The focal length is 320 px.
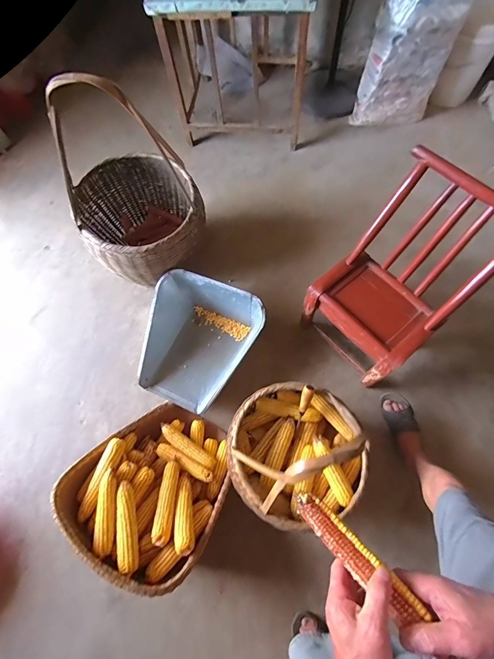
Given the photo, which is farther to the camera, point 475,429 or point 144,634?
point 475,429

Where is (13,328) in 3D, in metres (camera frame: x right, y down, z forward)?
(-1.086, -0.005, 1.469)

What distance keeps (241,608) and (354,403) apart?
77.0 cm

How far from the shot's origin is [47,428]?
1200 millimetres

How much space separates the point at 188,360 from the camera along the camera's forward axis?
1260 millimetres

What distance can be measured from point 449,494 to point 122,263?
113.2cm

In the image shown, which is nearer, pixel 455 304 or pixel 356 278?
pixel 455 304

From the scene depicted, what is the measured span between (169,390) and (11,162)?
1.628 metres

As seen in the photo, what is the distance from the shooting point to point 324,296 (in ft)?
3.463

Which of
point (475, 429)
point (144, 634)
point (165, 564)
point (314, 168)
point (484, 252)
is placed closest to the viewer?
point (165, 564)

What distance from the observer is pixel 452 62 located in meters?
1.681

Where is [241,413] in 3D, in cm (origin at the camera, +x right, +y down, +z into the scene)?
(-1.6, 25.1, 94.2)

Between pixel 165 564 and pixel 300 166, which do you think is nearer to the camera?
pixel 165 564

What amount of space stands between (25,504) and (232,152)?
1840 mm

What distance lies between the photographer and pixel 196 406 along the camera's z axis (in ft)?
3.766

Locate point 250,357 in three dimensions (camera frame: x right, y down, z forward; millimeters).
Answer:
(15, 108, 1236)

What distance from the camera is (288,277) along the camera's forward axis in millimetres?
1499

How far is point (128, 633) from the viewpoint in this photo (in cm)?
95.3

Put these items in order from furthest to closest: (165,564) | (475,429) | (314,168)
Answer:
(314,168) → (475,429) → (165,564)

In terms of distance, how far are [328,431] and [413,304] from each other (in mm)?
499

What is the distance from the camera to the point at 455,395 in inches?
48.73

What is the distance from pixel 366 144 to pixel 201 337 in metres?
1.428

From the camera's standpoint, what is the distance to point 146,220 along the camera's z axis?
1.416 metres
